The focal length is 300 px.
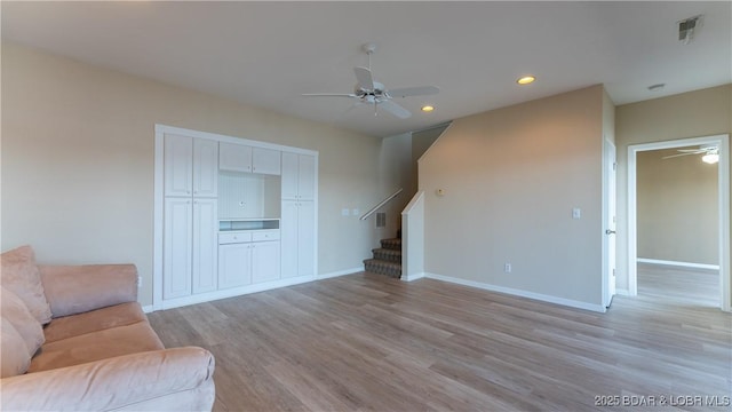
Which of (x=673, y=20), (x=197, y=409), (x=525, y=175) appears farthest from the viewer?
(x=525, y=175)

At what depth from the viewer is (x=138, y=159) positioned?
3.53 metres

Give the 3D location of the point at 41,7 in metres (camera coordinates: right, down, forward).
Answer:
(-2.50, -1.53, 2.33)

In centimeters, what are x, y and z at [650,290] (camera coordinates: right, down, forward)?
(440, 130, 468)

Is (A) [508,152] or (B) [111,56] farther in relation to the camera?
(A) [508,152]

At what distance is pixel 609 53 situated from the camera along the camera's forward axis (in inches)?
116

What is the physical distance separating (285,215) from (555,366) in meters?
3.95

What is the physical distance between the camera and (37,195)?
295 cm

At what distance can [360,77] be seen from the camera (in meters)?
2.55

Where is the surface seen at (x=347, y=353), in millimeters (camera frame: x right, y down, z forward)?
(-167, 1302, 2676)

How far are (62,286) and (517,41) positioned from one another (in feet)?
13.9

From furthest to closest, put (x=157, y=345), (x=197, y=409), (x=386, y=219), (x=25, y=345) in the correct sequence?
(x=386, y=219)
(x=157, y=345)
(x=25, y=345)
(x=197, y=409)

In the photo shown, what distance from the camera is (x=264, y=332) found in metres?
3.09

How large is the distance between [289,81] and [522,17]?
97.2 inches

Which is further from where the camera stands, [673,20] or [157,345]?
[673,20]

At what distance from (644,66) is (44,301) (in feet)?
18.9

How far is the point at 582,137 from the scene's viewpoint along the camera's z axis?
3.87 metres

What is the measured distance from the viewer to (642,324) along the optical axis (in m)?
3.33

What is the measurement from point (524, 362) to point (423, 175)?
367 cm

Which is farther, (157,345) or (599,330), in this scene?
(599,330)

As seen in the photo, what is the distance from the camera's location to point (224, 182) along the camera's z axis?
452cm

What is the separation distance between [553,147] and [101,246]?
18.5 feet

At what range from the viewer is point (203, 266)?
13.2 ft
